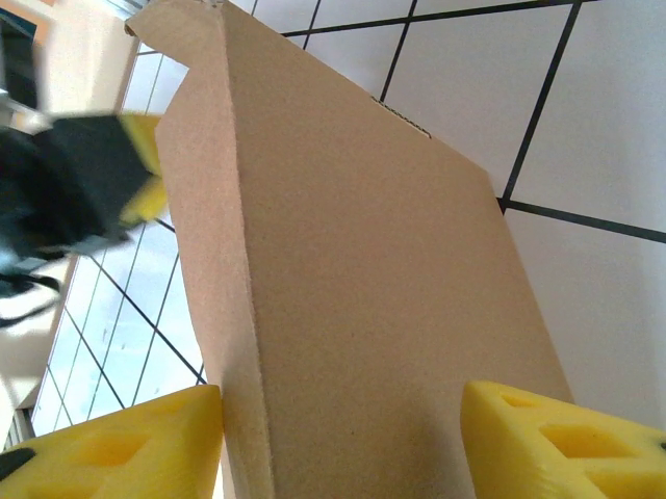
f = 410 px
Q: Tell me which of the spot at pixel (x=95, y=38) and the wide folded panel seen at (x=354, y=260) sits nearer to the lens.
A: The wide folded panel seen at (x=354, y=260)
